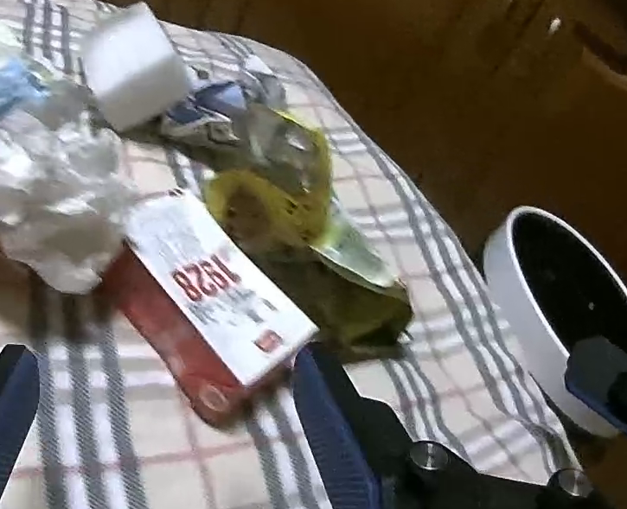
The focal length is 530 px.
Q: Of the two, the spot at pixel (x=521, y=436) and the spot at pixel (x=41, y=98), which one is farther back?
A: The spot at pixel (x=521, y=436)
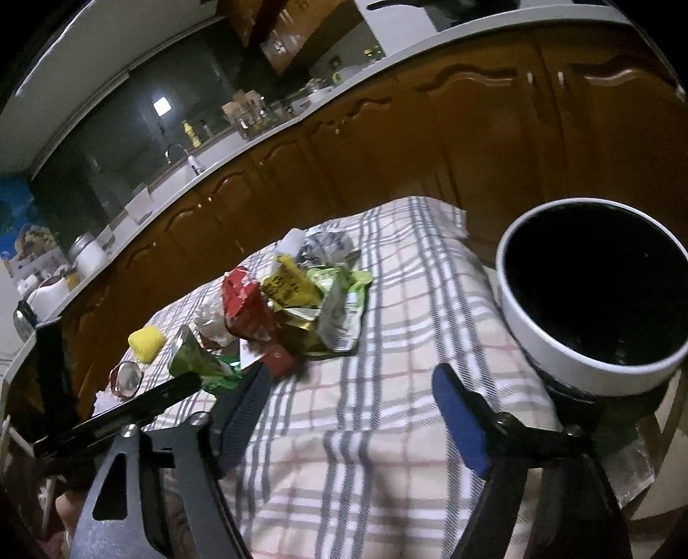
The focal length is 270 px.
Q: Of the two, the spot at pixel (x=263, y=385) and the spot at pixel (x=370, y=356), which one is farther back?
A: The spot at pixel (x=370, y=356)
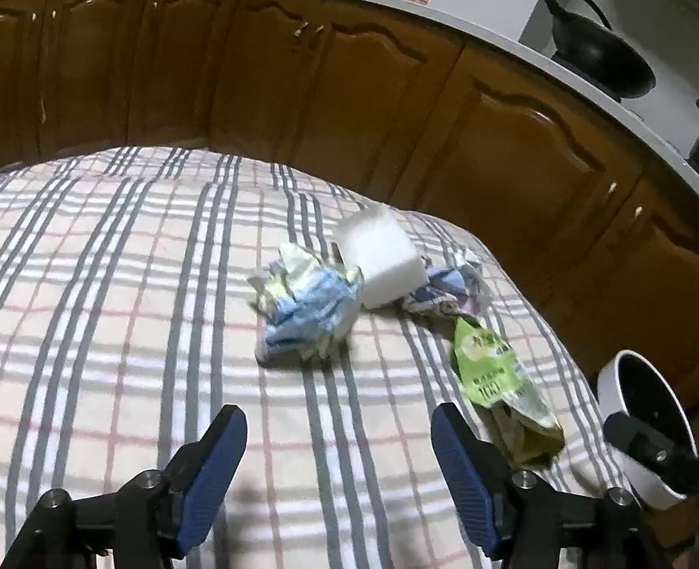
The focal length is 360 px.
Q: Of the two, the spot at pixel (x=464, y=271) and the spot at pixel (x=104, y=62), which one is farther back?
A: The spot at pixel (x=104, y=62)
